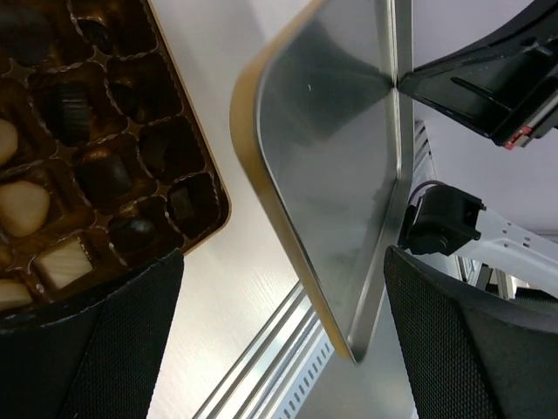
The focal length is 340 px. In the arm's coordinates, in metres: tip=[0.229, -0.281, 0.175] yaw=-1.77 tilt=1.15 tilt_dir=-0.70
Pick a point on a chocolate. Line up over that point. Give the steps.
Chocolate: at (132, 233)
Where the gripper would land: (148, 245)
Offset right in the image ≈ -0.009 m
Offset up in the image ≈ 0.007 m
Image right, in the arm's axes = (cos(yaw), sin(yaw)) = (cos(-1.77), sin(-1.77)) = (-0.198, -0.980)
Image up, in the arm's axes = (-sin(yaw), cos(yaw)) = (0.980, -0.198)
Move = offset right · image right + offset up · image up = -0.009 · (-0.198, -0.980) + 0.007 · (0.980, -0.198) = (0.009, 0.007) m
New position = tip + move = (0.229, -0.281) + (0.009, 0.007) = (0.238, -0.274) m
Length of the move = √(0.009² + 0.007²) = 0.011 m
Lined up before the move (within 0.02 m)? 0.011 < 0.02, so yes
